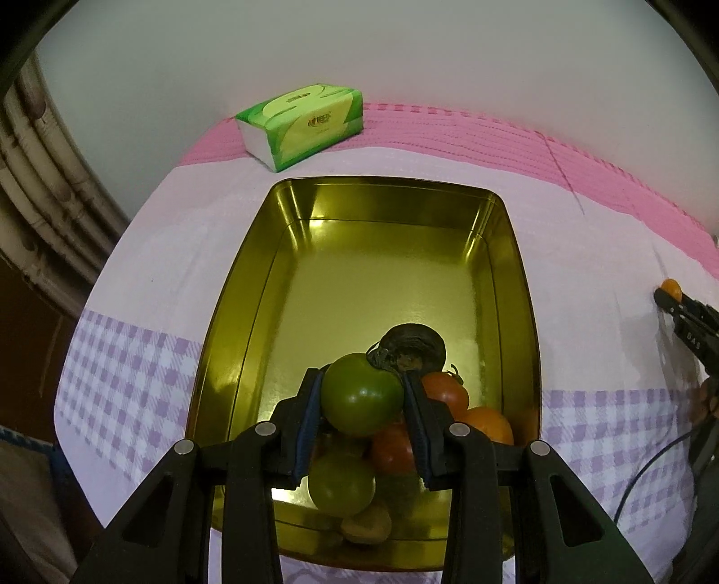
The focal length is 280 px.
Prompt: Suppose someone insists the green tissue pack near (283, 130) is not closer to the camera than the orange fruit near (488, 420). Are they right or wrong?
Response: Right.

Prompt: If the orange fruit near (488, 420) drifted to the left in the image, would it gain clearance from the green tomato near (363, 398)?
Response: No.

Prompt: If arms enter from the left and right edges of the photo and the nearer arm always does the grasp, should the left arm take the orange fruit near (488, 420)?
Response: No.

